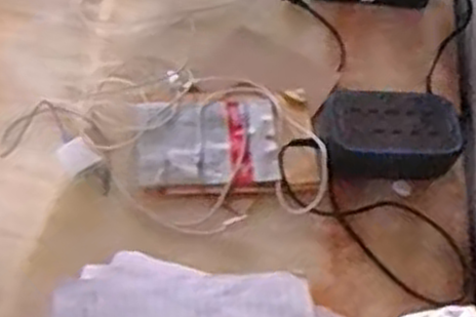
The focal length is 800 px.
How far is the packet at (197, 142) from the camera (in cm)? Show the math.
Edges: (133, 149), (278, 139)
Real span ≈ 17.4 cm
Span in the image = √((278 - 133)² + (149 - 139)²) = 145 px
Depth = focal length · real span / span in the image = 800 · 17.4 / 145 = 96.0 cm
